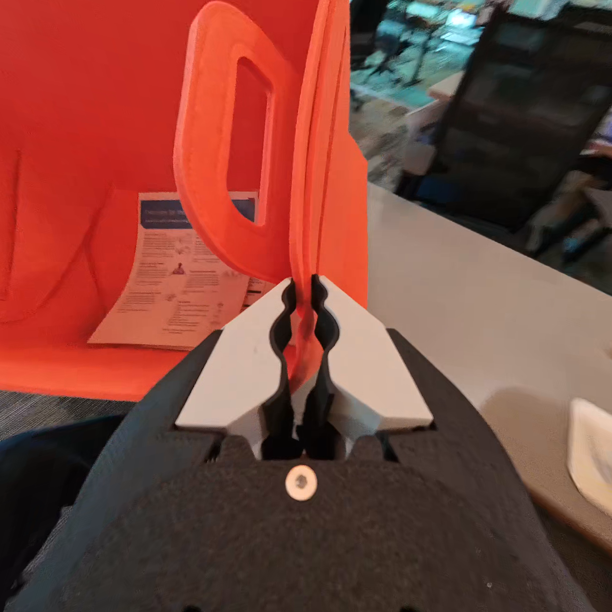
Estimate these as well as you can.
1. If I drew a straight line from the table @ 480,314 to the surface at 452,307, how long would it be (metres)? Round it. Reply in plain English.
The table @ 480,314 and the surface at 452,307 sit about 0.06m from each other.
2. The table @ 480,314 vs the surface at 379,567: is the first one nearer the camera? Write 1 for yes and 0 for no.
0
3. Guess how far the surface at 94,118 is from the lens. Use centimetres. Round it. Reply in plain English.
Measured from the camera, the surface at 94,118 is 25cm away.
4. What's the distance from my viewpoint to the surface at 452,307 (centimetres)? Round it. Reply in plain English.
The distance between the lens and the surface at 452,307 is 58cm.
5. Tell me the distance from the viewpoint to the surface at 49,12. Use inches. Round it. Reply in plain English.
From the viewpoint of this photo, the surface at 49,12 is 7in away.
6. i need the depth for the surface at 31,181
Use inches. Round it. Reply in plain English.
Along the camera's viewing axis, the surface at 31,181 is 11in out.
